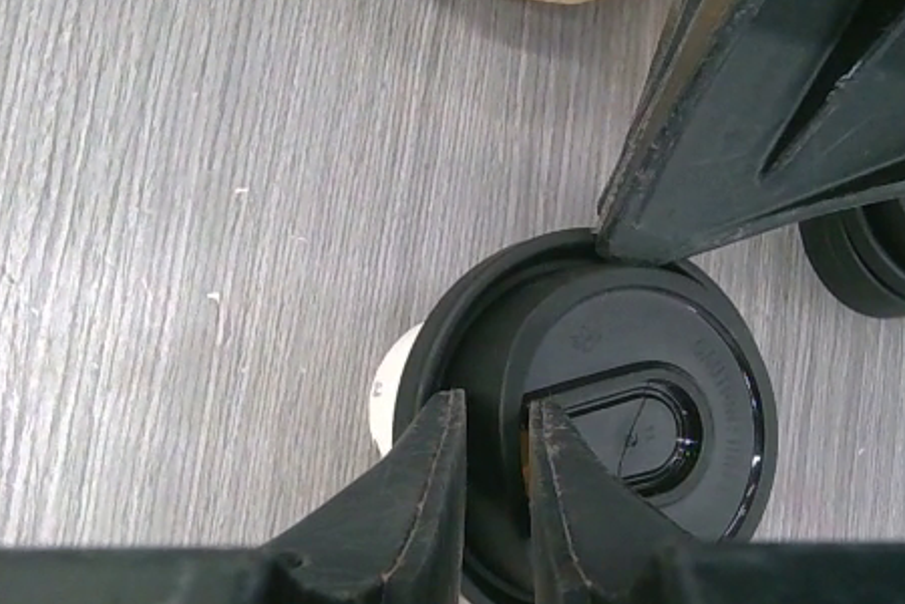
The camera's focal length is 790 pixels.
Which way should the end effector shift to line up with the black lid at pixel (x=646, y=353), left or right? Right
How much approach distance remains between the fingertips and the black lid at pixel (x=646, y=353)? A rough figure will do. 2 centimeters
